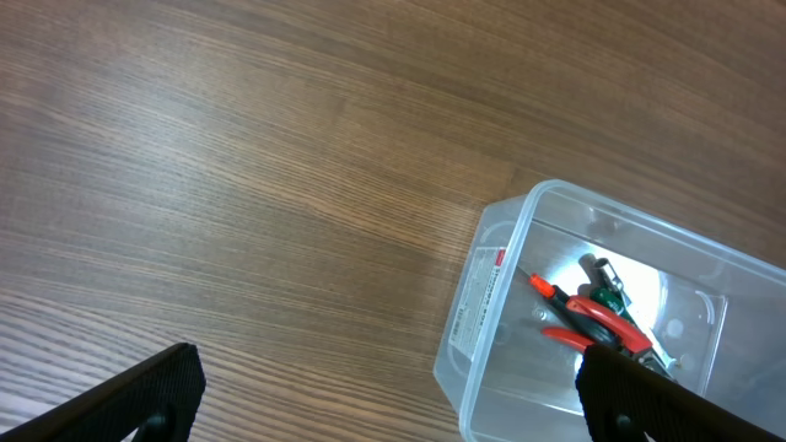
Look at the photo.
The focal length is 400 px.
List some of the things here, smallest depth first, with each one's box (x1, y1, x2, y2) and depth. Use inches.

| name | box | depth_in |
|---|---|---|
| black orange screwdriver | [528, 274, 620, 349] | 14.1 |
| green screwdriver | [590, 287, 636, 325] | 14.4 |
| red handled pliers | [542, 296, 674, 381] | 14.4 |
| clear plastic bin | [435, 180, 786, 441] | 16.2 |

